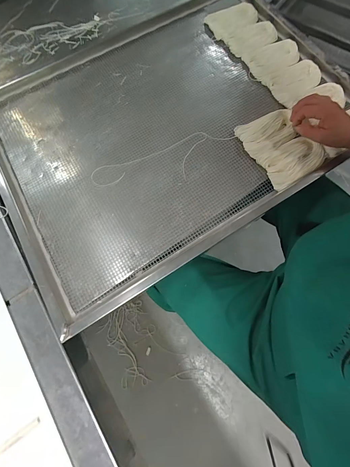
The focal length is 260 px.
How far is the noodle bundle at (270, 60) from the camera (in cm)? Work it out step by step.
Opposite edges: (249, 71), (297, 46)
True span ≈ 14.0 cm
Span in the image = √((297 - 249)² + (71 - 46)²) = 54 px
Distance = focal length · true span / span in the image = 260 · 14.0 / 54 = 67.4 cm
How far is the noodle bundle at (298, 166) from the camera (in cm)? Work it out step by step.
Opposite edges: (269, 179), (322, 146)
True span ≈ 13.4 cm
Span in the image = √((322 - 269)² + (179 - 146)²) = 62 px
Distance = focal length · true span / span in the image = 260 · 13.4 / 62 = 56.2 cm
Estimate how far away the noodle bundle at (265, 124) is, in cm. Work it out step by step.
Opposite edges: (234, 129), (291, 123)
True span ≈ 12.9 cm
Span in the image = √((291 - 234)² + (129 - 123)²) = 57 px
Distance = focal length · true span / span in the image = 260 · 12.9 / 57 = 58.8 cm
